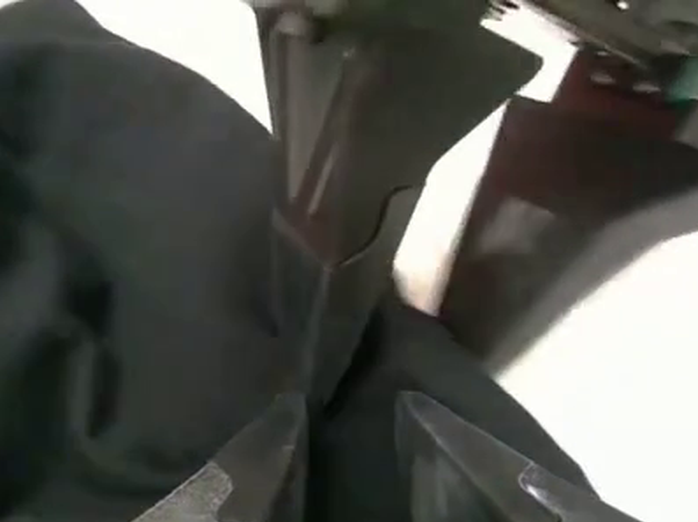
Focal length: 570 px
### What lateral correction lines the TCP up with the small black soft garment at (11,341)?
3.1 inches to the left or so.

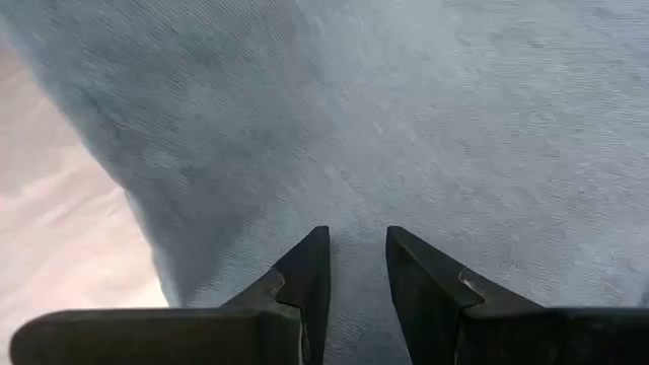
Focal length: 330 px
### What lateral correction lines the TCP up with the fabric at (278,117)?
1.2 inches to the left or so.

